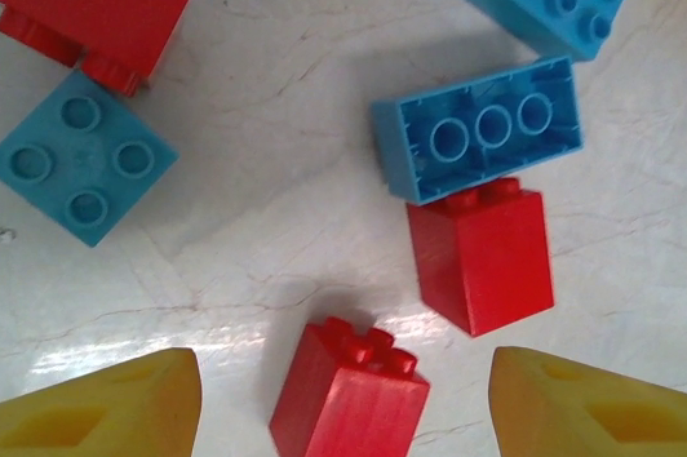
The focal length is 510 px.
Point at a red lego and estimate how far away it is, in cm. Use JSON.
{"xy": [348, 404], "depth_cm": 14.0}
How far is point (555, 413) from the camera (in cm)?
6.6
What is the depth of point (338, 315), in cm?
17.1
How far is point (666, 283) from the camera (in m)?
0.22
